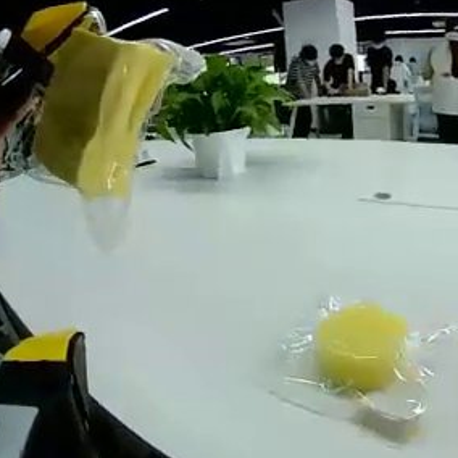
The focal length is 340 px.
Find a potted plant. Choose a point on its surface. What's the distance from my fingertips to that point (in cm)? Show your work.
Where the fingertips would meet: at (309, 324), depth ~ 12.8 cm
Potted plant: at (224, 107), depth ~ 83.4 cm
Forward = object depth - fingertip depth = 83.4 - 12.8 = 70.6 cm
Right of the fingertips ~ -15.2 cm
Down from the fingertips ~ -25.3 cm
Distance = sqrt(forward**2 + right**2 + down**2) = sqrt(70.6**2 + (-15.2)**2 + (-25.3)**2) = 76.5 cm
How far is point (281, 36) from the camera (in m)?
5.728
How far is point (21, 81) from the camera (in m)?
0.184
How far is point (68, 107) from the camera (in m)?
0.154
